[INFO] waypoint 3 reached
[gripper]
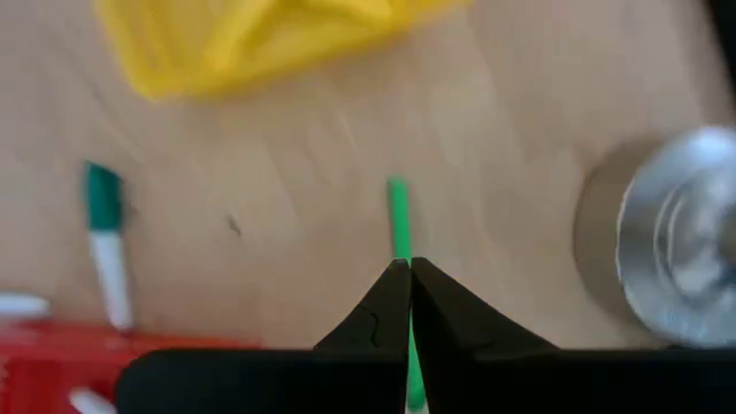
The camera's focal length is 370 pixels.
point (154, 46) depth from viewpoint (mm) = 166
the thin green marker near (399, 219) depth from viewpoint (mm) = 212
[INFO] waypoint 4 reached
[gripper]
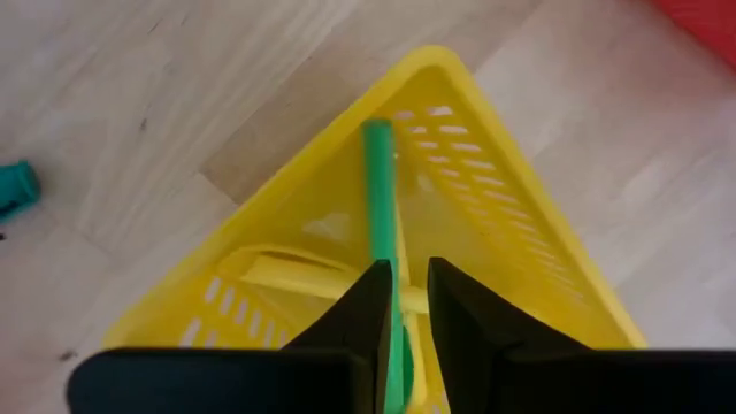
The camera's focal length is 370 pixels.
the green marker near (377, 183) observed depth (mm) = 126
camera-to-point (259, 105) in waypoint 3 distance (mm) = 205
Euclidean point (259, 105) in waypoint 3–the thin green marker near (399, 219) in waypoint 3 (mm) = 101
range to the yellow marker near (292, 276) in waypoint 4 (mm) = 136
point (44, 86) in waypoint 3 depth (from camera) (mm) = 193
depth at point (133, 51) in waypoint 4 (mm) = 123
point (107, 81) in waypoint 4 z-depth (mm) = 123
